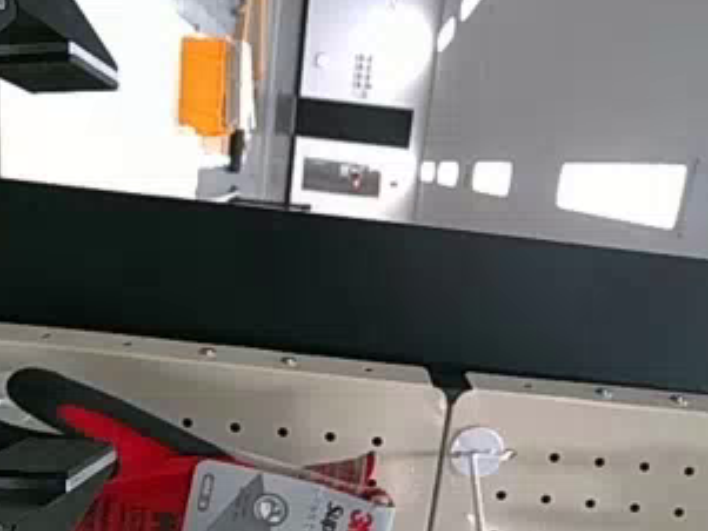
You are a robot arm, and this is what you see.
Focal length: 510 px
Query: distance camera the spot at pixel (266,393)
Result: About 30.4 cm.
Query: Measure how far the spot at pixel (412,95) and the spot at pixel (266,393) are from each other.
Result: They're about 398.3 cm apart.
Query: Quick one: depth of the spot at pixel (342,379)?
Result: Roughly 30.4 cm from the viewpoint.
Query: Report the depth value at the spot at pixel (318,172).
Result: The camera is 403.9 cm from the spot at pixel (318,172).
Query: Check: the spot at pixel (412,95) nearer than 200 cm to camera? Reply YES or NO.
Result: NO.
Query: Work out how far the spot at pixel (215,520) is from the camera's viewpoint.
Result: It's 21.3 cm away.
